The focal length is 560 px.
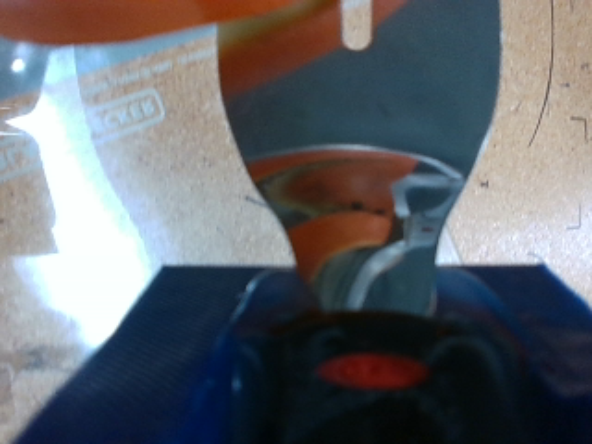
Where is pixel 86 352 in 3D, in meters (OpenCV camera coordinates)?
(-0.094, 0.056, 0.243)

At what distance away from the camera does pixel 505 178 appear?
1.262ft

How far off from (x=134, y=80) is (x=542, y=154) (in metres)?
0.288

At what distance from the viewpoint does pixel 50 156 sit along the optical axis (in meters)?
0.236

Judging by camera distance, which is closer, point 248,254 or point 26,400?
point 26,400

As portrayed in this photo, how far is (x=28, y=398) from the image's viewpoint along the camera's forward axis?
0.758 ft

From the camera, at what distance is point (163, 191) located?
26.1 cm

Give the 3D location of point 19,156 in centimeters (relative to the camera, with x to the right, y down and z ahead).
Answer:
(-11.5, -2.6, 23.0)

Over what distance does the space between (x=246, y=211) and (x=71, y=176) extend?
0.270ft

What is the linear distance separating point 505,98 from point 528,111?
0.077 ft

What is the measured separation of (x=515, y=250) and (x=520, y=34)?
149 millimetres

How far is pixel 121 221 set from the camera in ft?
0.822

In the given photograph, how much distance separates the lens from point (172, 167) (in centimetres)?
26.3

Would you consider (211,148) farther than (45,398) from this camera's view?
Yes

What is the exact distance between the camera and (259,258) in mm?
286

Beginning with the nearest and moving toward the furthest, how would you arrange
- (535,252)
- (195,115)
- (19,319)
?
(19,319)
(195,115)
(535,252)

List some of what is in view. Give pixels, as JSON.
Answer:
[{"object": "glass", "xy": [354, 204]}, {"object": "orange-brown crust", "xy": [278, 34]}]

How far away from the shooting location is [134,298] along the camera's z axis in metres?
0.254
